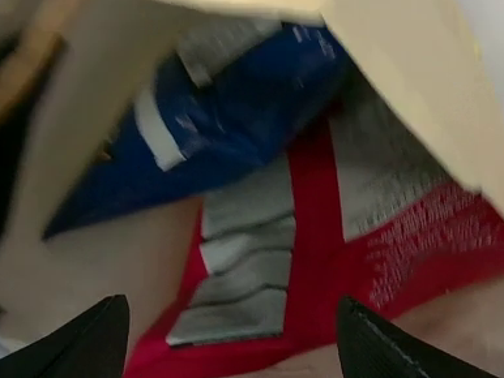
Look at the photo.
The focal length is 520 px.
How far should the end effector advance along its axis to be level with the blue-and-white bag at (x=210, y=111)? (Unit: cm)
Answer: Roughly 9.8 centimeters ahead of the tips.
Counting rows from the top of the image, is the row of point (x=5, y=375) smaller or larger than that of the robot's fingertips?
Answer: The row number is larger for point (x=5, y=375).
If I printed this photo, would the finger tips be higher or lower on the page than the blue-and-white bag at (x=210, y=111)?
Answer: The finger tips are lower in the photo.
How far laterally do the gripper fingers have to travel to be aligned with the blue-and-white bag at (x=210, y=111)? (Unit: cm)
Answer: I'd say 0.8 centimeters left.
